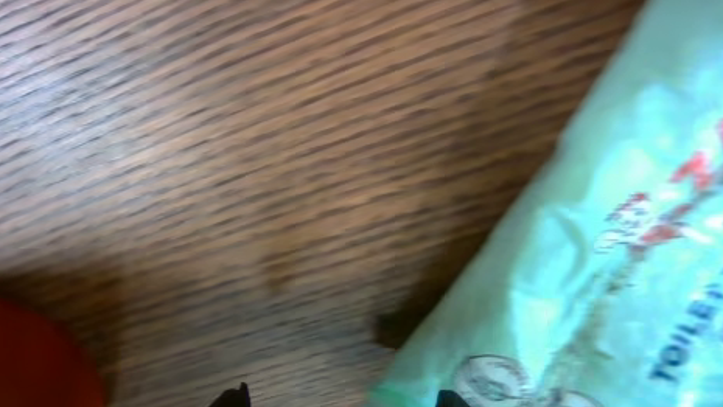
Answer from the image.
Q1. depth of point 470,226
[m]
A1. 0.106

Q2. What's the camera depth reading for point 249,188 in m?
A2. 0.104

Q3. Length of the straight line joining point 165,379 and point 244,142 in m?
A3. 0.064

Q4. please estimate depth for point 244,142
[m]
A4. 0.101

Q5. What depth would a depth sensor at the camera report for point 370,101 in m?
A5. 0.099

